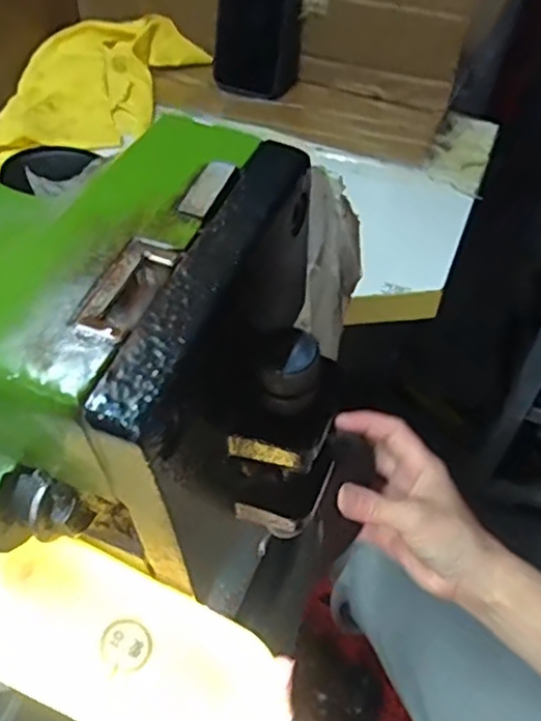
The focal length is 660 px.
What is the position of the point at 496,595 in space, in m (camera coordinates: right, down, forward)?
(0.147, 0.152, 0.425)

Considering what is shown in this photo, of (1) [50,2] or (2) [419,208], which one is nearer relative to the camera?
(2) [419,208]

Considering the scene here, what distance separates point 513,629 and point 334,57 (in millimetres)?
631

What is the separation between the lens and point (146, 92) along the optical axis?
0.790m

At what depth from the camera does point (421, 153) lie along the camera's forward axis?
717mm

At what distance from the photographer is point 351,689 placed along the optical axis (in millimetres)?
1051

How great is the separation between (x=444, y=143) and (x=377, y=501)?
454 millimetres

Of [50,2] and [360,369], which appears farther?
[360,369]

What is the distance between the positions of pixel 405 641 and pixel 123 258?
0.567 m

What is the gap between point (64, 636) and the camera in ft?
0.459

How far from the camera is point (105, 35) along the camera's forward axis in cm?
83.2

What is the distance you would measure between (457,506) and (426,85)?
507mm

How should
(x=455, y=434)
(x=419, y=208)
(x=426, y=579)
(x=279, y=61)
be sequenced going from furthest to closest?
(x=455, y=434) > (x=279, y=61) > (x=419, y=208) > (x=426, y=579)

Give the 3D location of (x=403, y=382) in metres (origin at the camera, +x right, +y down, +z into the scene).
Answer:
(0.305, 0.052, 1.526)

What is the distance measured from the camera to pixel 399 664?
0.588 metres

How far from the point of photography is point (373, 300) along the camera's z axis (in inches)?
23.37

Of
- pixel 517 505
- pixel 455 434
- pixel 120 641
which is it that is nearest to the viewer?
pixel 120 641

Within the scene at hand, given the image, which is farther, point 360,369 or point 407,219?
point 360,369

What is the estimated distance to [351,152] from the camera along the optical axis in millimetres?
733

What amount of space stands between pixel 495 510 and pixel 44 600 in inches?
46.67

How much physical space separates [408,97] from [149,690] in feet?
2.409

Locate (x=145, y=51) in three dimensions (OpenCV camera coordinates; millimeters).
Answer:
(-151, -370, 815)

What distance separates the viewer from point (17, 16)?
0.789m
